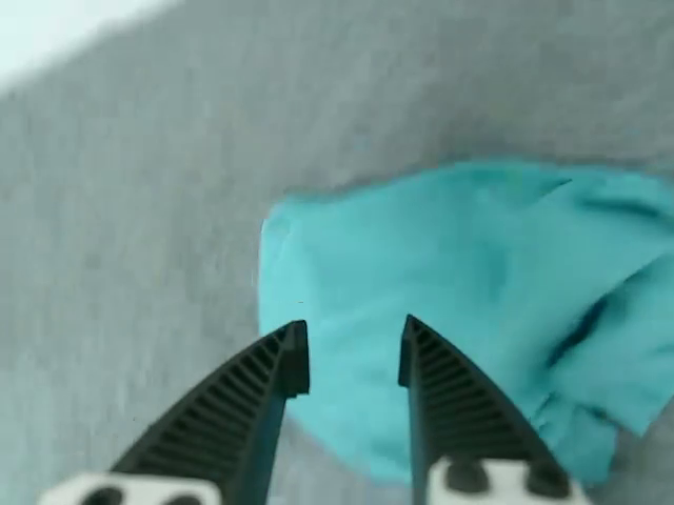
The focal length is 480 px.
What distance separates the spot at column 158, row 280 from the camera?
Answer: 0.304 meters
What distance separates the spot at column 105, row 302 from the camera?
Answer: 0.311 meters
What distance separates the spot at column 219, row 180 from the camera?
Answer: 0.292 meters
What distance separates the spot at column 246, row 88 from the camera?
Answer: 0.285 meters
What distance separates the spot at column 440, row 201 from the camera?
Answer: 0.270 meters
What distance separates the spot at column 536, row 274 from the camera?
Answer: 0.258 meters
